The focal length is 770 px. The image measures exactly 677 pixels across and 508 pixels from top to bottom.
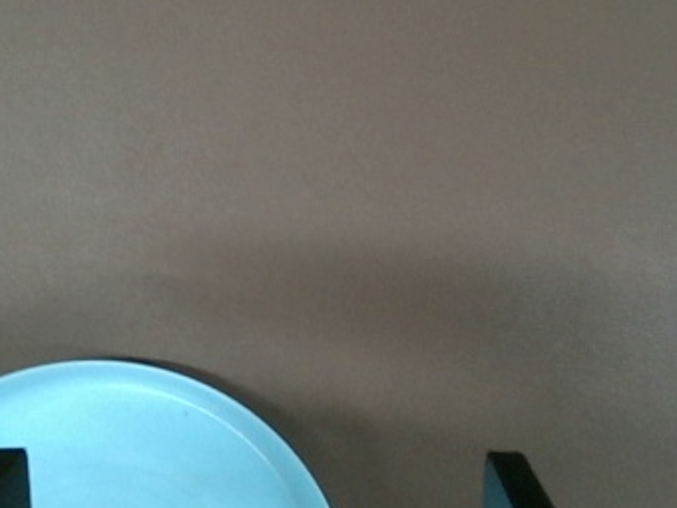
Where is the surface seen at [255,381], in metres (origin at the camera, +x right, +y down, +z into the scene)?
(-0.032, 0.049, 0.300)

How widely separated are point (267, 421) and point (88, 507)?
0.073 m

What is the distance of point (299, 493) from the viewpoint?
0.947 ft

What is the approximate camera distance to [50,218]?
29.0 cm

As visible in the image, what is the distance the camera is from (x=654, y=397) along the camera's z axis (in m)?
0.318

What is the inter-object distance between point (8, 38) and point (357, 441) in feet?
0.675

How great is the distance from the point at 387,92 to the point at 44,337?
0.534 feet

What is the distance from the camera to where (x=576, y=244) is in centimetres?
31.4

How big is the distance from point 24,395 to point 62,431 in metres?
0.020

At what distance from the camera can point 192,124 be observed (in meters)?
0.296

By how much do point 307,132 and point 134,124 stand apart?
6.7 centimetres

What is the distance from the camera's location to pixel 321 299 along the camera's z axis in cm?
30.2

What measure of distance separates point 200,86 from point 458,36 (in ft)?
0.345

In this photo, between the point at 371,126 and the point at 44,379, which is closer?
the point at 44,379

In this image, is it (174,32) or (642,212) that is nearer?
(174,32)

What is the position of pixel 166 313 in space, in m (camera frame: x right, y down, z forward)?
(-0.066, 0.023, 0.296)

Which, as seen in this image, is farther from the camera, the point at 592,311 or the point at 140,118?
the point at 592,311

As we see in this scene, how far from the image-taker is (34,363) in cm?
29.1

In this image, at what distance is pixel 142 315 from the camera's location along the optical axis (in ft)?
0.967

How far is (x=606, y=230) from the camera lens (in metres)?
0.315

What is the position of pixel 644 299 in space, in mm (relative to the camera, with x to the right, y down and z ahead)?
(123, 18, 317)
